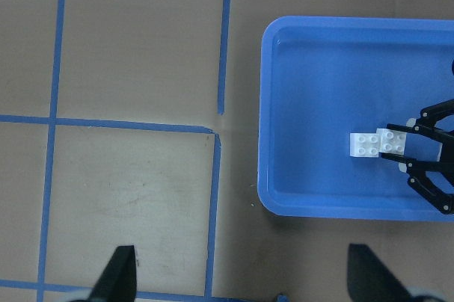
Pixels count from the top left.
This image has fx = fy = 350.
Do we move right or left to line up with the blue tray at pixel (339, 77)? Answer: Right.
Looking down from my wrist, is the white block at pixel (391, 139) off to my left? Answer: No.
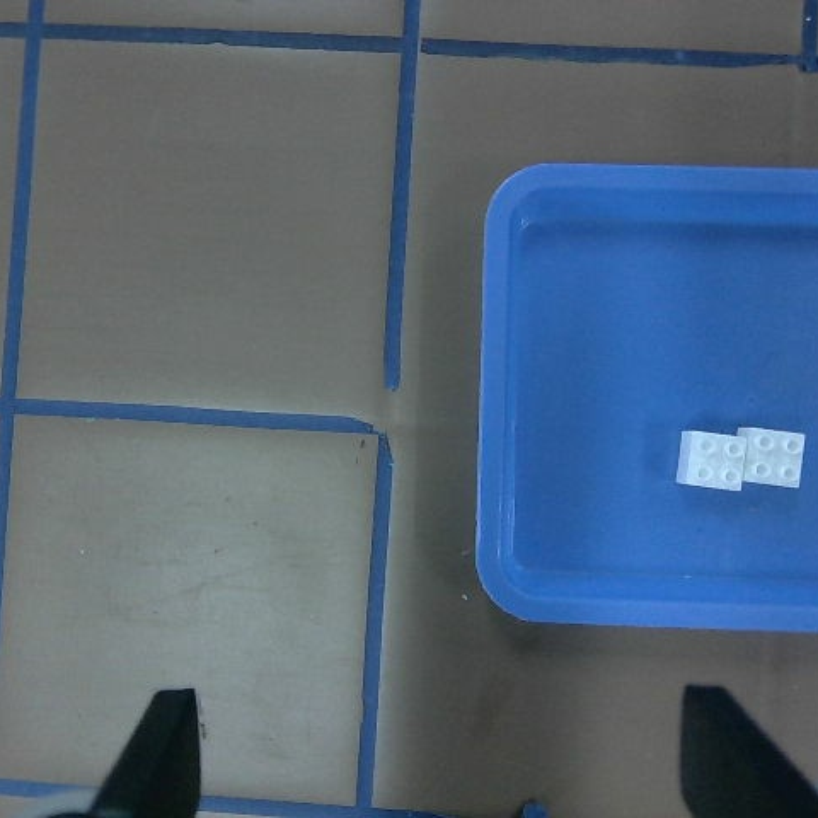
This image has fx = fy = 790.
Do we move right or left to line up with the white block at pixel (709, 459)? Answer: Right.
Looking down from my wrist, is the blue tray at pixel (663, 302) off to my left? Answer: No.
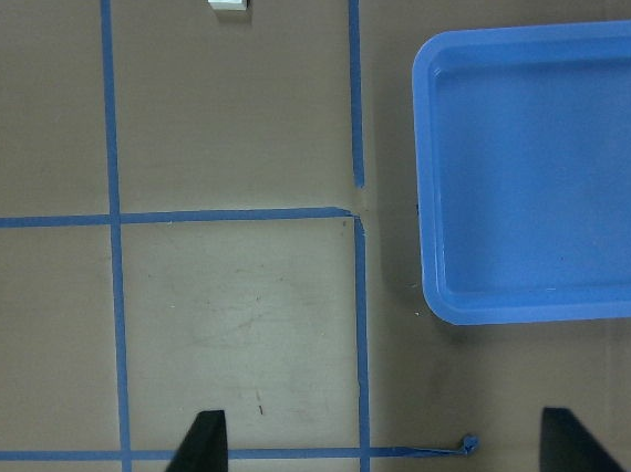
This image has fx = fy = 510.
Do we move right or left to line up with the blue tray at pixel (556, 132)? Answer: Right.
